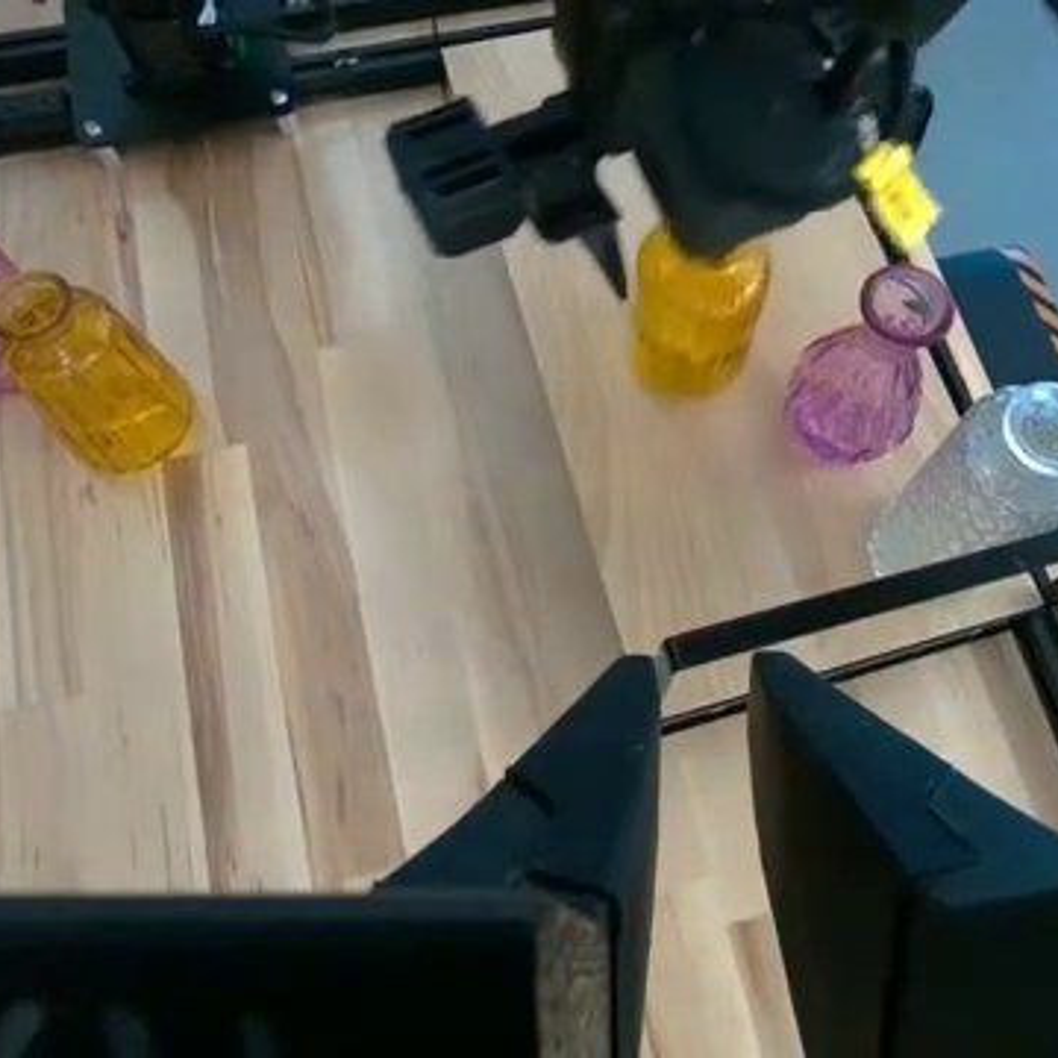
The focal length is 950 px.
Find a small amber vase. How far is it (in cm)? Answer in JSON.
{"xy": [110, 395], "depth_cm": 44.6}
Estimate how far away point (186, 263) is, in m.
0.541
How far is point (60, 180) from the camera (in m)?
0.557
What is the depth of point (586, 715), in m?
0.086
